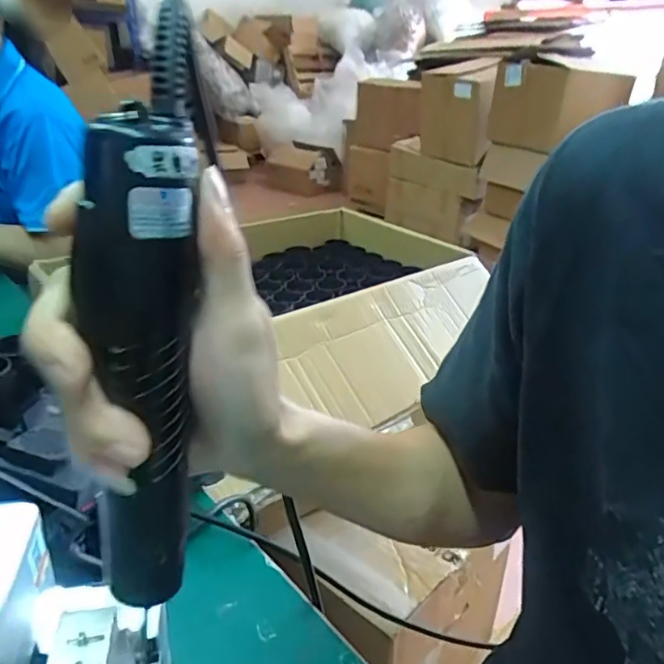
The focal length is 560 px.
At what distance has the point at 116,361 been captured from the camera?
0.225 metres

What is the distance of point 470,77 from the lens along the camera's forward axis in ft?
8.500

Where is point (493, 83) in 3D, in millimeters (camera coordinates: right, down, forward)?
(767, -1177, 2582)

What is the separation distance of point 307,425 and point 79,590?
16.8 cm

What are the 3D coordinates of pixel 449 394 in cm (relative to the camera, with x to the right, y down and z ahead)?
(7.9, 4.2, 37.2)

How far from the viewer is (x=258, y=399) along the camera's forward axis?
0.751ft

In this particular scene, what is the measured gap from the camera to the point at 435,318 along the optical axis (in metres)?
0.846

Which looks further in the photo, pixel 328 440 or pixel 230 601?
pixel 230 601

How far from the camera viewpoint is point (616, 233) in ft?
0.750

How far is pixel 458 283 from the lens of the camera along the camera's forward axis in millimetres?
919

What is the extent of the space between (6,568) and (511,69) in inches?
104.04

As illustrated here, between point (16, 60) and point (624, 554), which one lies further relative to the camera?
point (16, 60)

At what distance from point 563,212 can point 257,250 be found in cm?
101.4

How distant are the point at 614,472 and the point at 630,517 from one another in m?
0.019

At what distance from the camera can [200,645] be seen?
37.3cm

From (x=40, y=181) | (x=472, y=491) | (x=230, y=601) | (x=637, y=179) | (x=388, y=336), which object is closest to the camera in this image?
(x=637, y=179)

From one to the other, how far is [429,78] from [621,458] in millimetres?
2724

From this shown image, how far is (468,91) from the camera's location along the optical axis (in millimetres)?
2591

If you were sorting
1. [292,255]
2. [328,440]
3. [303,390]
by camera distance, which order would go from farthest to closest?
[292,255] → [303,390] → [328,440]

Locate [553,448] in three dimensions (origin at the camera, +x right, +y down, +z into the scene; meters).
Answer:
(0.112, 0.058, 0.277)

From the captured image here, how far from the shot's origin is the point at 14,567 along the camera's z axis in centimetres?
26.3

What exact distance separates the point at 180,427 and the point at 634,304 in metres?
0.193
